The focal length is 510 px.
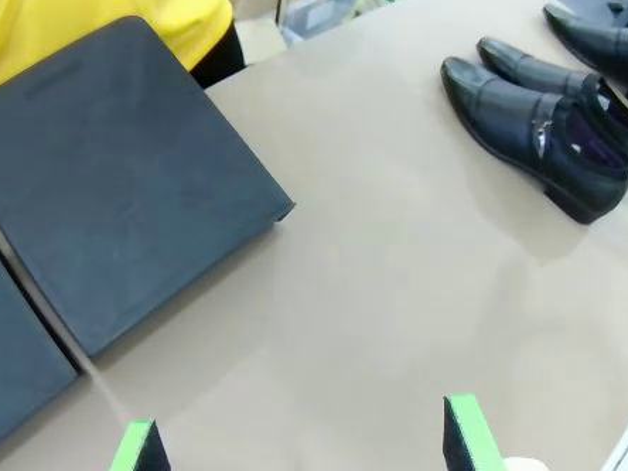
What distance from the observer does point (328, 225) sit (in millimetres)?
514

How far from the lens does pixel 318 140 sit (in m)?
0.563

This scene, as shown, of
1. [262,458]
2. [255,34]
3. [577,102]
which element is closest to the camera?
[262,458]

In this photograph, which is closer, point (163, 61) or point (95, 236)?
point (95, 236)

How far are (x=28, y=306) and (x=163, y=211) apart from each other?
0.133 meters

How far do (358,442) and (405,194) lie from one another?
0.865ft

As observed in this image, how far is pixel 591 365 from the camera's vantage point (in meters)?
0.486

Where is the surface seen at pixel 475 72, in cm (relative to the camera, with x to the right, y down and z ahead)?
(20.5, -20.8, 61.0)

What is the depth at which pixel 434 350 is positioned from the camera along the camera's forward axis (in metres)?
0.469

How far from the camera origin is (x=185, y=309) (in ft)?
1.479

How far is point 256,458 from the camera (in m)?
0.399

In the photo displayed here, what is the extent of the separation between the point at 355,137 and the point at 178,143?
21.9 centimetres

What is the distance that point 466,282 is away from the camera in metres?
0.509

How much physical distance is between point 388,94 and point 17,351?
0.494 m

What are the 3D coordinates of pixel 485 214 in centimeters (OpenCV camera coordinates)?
(19.2, -2.6, 55.3)

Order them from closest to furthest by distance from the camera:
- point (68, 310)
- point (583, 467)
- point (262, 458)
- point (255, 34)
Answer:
point (68, 310)
point (262, 458)
point (583, 467)
point (255, 34)

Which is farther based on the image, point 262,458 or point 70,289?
point 262,458

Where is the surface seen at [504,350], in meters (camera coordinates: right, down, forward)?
(0.190, 0.111, 0.479)

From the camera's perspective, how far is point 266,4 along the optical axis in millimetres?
1648

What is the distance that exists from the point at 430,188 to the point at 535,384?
23.6 centimetres

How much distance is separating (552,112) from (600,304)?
8.85 inches

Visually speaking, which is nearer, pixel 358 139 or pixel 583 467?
pixel 583 467

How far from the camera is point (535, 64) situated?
61.7 centimetres
